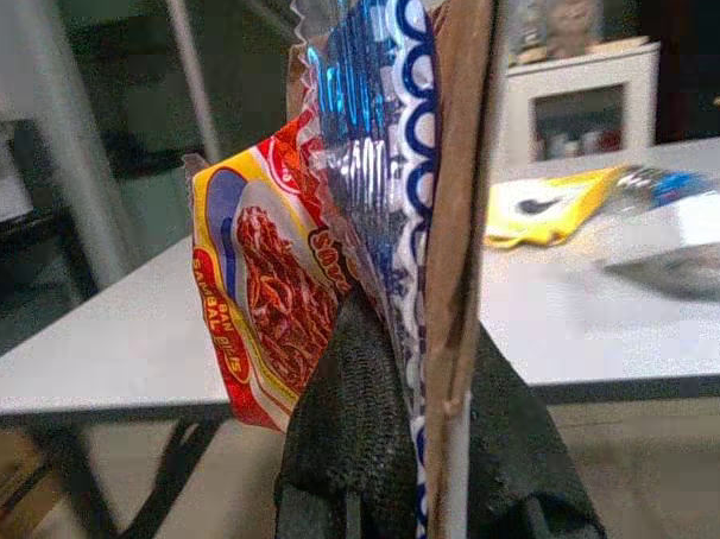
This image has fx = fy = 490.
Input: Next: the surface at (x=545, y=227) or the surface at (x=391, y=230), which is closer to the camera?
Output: surface at (x=391, y=230)
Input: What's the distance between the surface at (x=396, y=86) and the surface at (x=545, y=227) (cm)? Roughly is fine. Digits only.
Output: 45
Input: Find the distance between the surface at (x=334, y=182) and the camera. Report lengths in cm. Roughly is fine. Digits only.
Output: 8
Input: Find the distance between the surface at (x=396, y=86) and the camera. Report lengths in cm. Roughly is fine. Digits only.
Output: 6
